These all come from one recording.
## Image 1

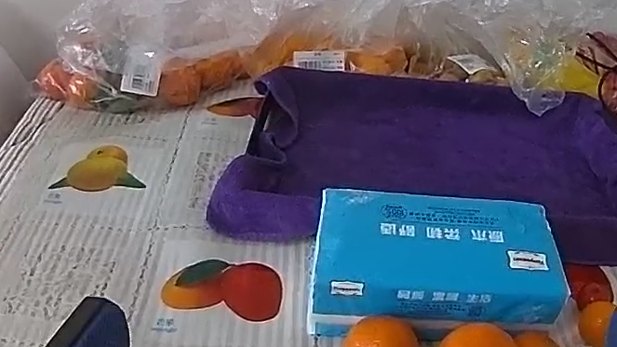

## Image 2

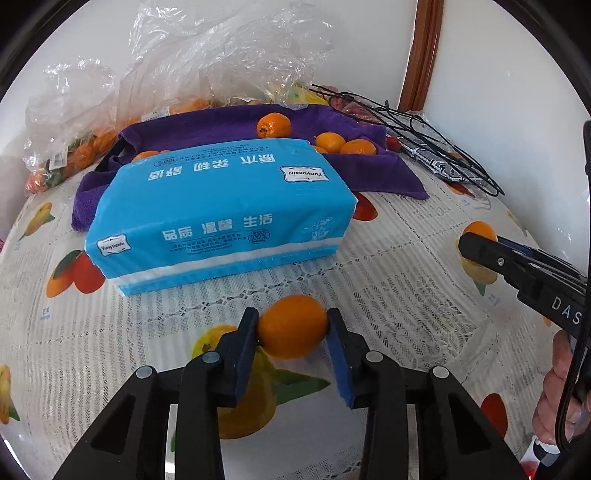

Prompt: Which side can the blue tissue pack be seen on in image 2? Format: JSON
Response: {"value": "left"}

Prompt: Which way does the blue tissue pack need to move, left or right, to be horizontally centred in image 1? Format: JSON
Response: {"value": "left"}

